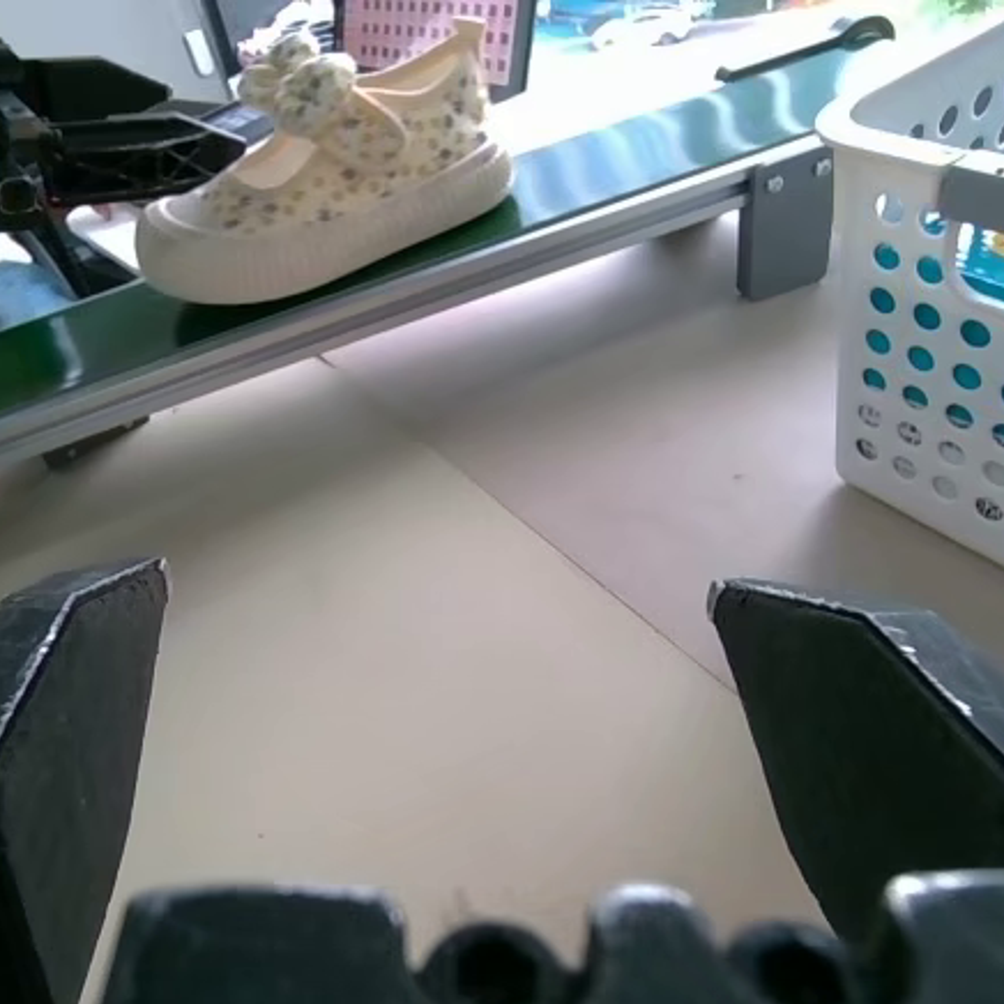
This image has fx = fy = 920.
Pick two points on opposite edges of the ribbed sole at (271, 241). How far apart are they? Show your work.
Actual size ≈ 15.2 cm
Edge pixels: (141, 265), (502, 199)
Apparent size = √((502 − 141)² + (265 − 199)²) = 367 px
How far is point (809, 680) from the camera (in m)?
0.082
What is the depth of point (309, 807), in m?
0.269
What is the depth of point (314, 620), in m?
0.327
